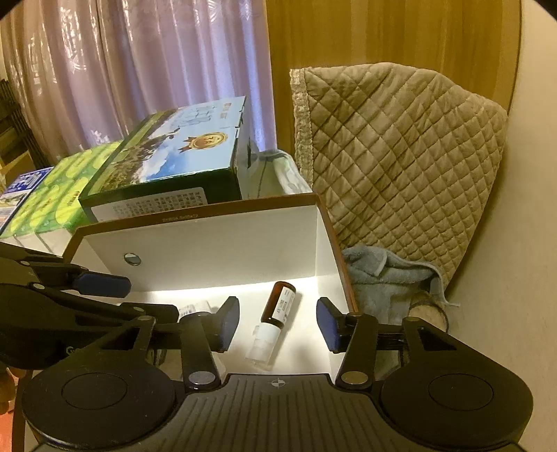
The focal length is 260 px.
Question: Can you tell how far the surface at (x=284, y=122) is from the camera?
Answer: 41.8 cm

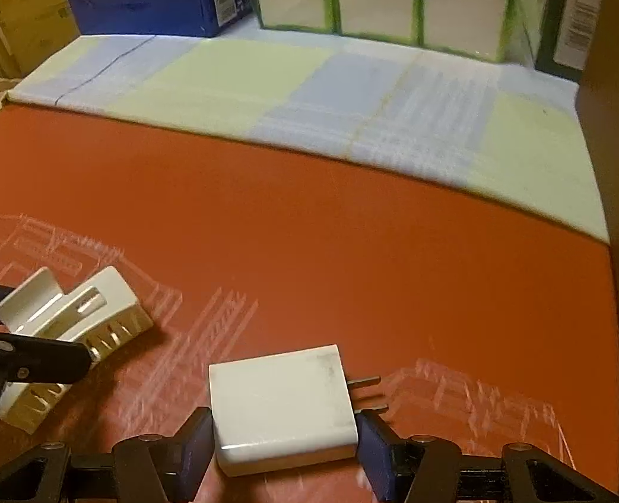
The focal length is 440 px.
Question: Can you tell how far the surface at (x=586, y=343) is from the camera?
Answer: 18.7 cm

